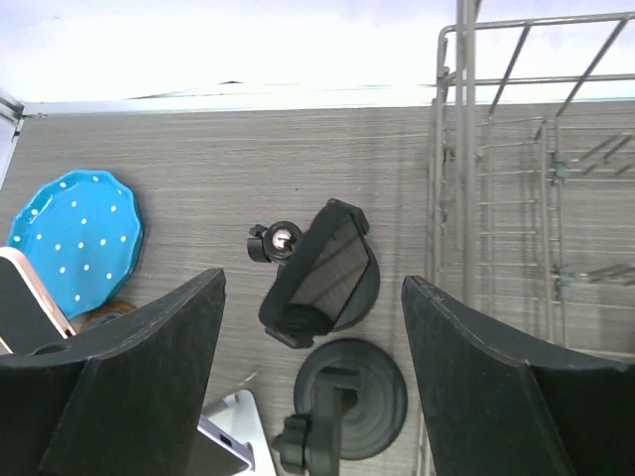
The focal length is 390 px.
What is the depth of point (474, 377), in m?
0.080
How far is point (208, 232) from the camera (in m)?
0.467
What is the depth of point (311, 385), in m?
0.377
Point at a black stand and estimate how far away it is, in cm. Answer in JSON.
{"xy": [349, 392], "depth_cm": 19.7}
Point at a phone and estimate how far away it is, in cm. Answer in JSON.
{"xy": [34, 322], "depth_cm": 34.3}
